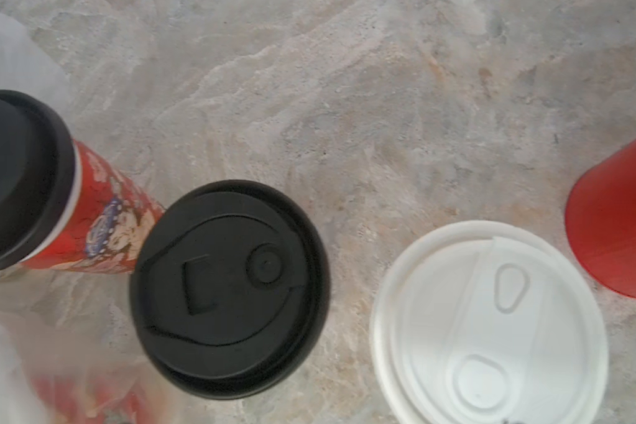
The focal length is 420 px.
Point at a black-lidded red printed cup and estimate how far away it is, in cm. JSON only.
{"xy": [229, 289], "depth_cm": 17.6}
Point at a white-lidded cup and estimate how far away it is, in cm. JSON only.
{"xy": [486, 347], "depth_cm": 15.8}
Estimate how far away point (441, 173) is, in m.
0.363
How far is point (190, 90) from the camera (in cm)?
40.9
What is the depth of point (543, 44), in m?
0.385
